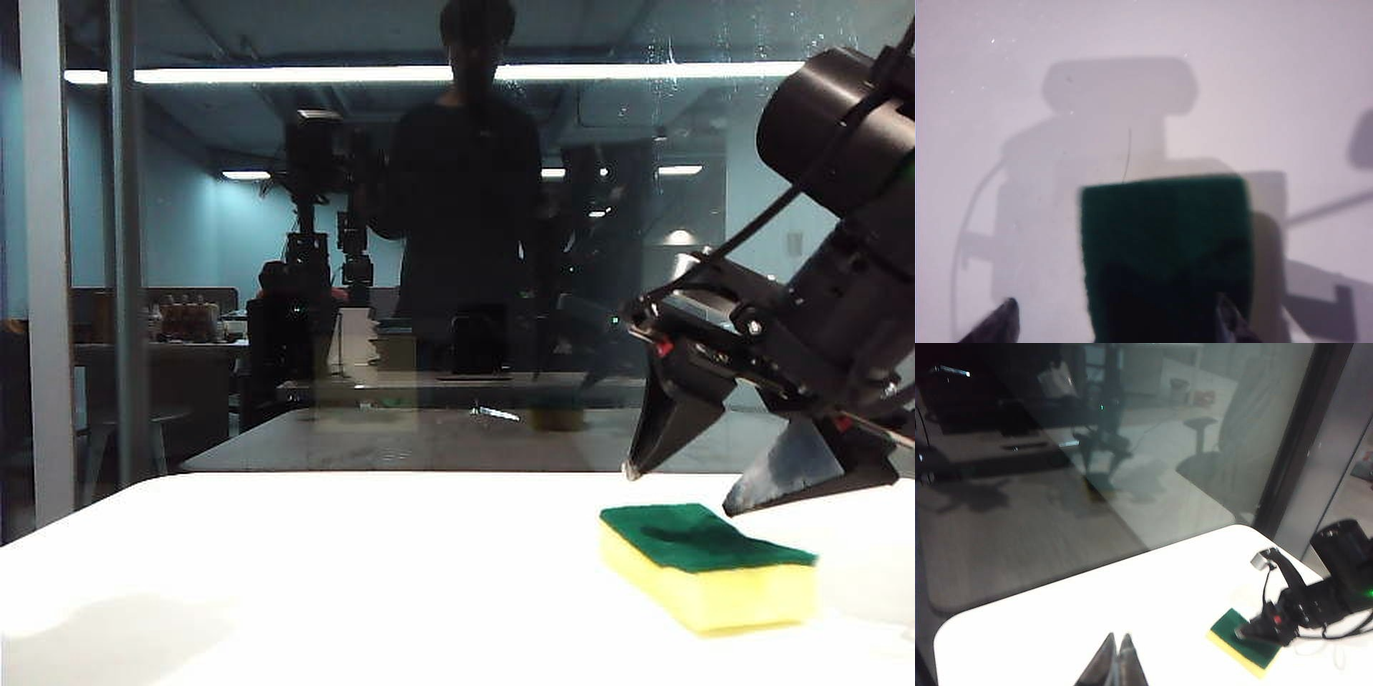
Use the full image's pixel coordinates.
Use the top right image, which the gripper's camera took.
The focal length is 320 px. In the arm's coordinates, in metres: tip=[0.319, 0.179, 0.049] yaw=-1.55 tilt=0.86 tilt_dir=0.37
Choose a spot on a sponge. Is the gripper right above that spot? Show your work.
Sponge: at (1165, 236)
Going straight down, the gripper lands at: (1160, 285)
Gap right in the picture ~ 0.002 m
Gap up in the picture ~ 0.019 m
Picture right, in the arm's axes = (cos(yaw), sin(yaw)) = (cos(-1.55), sin(-1.55)) = (0.021, -1.000)
Picture up, in the arm's axes = (-sin(yaw), cos(yaw)) = (1.000, 0.021)
Move = gap right * picture right + gap up * picture up = 0.002 * (0.021, -1.000) + 0.019 * (1.000, 0.021) = (0.019, -0.002) m
Target = tip + move = (0.319, 0.179) + (0.019, -0.002) = (0.338, 0.177) m
Distance to move = sqrt(0.019**2 + (-0.002)**2) = 0.019 m
Lined up (within 0.02 m)? 0.019 < 0.02, so yes
